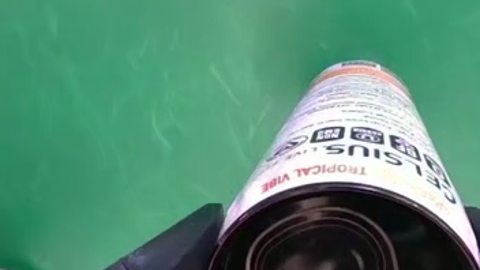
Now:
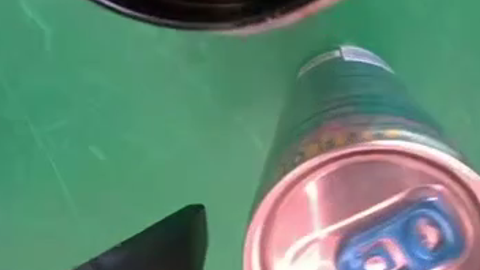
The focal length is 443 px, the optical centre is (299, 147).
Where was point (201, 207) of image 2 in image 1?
on the gripper
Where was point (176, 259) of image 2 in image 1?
on the gripper
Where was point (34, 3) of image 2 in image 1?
[162, 126]
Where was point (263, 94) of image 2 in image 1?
hidden
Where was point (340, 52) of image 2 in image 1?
hidden
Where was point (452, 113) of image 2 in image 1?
hidden
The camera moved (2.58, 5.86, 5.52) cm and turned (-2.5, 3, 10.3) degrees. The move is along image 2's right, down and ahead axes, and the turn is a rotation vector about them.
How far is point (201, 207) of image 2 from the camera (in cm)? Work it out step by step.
Same point in image 1: it moves with the camera, so can't triangulate
Depth by eye: about 10.5 cm
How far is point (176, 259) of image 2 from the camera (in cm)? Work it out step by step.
Same point in image 1: it moves with the camera, so can't triangulate
Depth by eye: about 8.4 cm
